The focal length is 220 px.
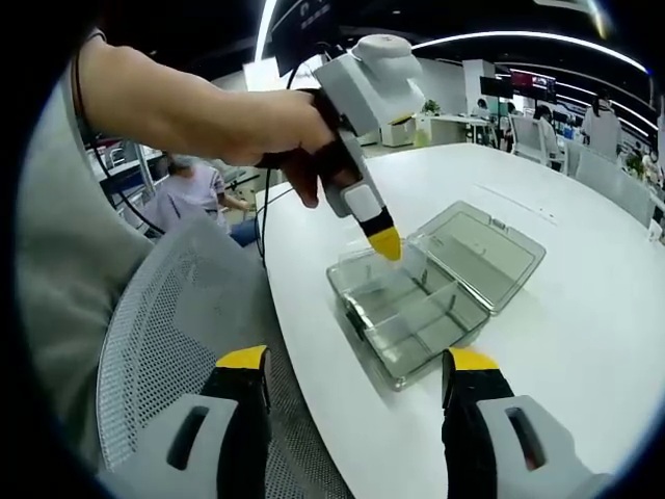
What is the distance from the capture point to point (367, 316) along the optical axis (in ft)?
0.853

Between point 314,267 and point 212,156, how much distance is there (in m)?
0.246

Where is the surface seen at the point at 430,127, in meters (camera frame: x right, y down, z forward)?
(1.389, -2.143, 3.112)

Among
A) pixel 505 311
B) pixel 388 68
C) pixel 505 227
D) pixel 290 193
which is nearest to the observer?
pixel 388 68

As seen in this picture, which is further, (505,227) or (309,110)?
(505,227)

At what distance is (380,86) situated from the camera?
118mm

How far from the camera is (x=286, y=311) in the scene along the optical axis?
0.941ft

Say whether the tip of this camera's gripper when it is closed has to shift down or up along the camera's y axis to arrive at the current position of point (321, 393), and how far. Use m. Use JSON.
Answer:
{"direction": "down", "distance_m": 0.088}

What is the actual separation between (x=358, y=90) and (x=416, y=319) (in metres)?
0.212

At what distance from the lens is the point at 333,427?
0.514 ft

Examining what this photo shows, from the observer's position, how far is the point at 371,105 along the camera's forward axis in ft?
0.399

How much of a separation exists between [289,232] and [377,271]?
0.794 feet

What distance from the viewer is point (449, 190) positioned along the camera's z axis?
523 millimetres

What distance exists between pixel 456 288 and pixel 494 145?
4.075 m

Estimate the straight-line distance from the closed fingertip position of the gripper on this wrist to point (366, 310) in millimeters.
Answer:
142

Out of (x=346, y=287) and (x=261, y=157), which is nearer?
(x=261, y=157)

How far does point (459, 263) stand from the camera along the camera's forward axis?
9.78 inches

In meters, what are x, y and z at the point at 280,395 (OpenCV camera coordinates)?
(-0.074, 0.152, 0.189)

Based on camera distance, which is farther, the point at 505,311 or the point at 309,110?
the point at 505,311

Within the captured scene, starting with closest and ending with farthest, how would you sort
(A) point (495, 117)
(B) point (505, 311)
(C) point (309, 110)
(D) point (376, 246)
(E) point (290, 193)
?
(C) point (309, 110), (D) point (376, 246), (B) point (505, 311), (E) point (290, 193), (A) point (495, 117)

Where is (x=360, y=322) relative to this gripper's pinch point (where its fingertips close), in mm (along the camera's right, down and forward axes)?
(-1, 12, 77)

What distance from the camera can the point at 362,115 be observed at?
12.6 cm

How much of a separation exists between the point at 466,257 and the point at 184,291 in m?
0.342

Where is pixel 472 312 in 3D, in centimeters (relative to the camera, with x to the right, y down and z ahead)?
(13.2, 6.4, 20.3)

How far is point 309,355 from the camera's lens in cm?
22.9

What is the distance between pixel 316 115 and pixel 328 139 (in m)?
0.021

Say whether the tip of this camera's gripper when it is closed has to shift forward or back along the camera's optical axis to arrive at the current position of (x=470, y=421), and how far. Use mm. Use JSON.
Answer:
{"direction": "back", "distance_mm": 79}
